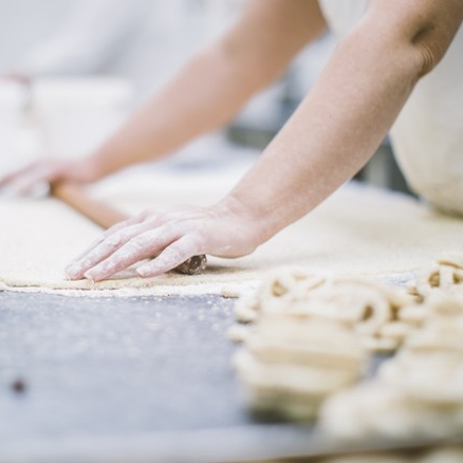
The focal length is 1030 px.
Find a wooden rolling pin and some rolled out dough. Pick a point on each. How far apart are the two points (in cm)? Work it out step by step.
Wooden rolling pin: at (111, 219), depth ≈ 102.3 cm
Rolled out dough: at (65, 234), depth ≈ 103.4 cm
Difference across the image ≈ 4.9 cm
Depth difference = 103.4 - 102.3 = 1.1 cm
Distance = √(difference across the image² + depth difference²) = √(4.9² + 1.1²) = 5.0 cm
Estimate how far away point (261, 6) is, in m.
1.176
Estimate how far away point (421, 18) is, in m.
0.861
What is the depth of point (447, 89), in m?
0.995
